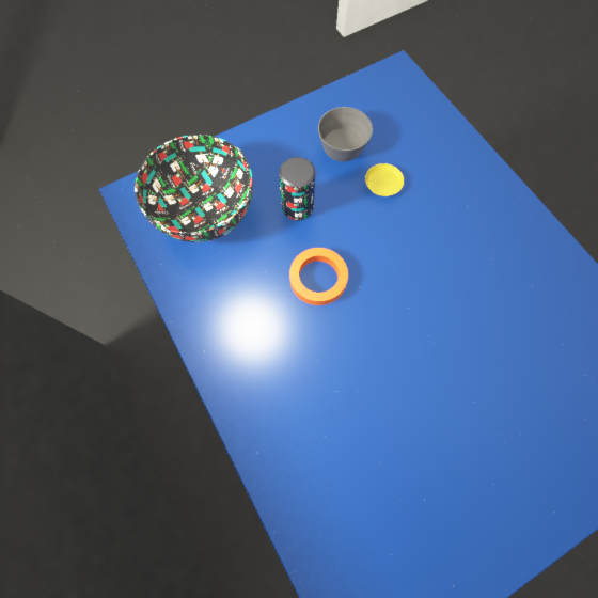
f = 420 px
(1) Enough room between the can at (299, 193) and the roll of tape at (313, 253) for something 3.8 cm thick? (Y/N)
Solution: Y.
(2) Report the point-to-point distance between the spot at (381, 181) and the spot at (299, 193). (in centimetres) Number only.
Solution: 22.0
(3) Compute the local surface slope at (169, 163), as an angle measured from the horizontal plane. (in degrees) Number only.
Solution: 70
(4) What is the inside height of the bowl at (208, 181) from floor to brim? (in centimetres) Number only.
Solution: 9.4
